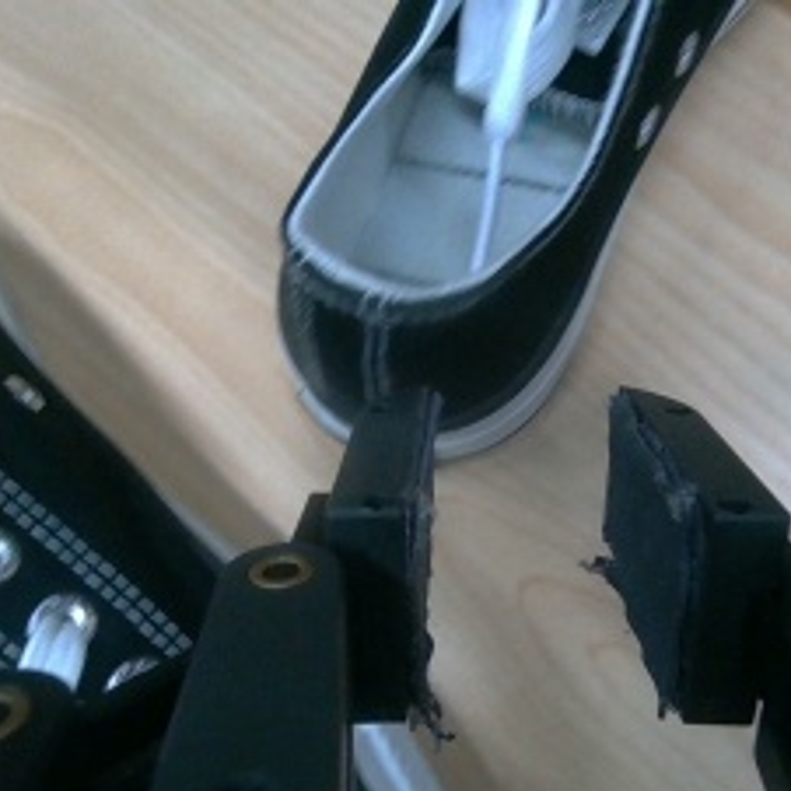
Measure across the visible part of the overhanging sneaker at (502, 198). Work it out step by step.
True size ≈ 5.8 cm
Opposite edges: (345, 119), (604, 250)
Apparent size = sqrt((604 - 345)^2 + (250 - 119)^2) = 290 px
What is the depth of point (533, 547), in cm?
18.0
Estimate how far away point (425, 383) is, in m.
0.134
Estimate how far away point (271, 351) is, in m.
0.195
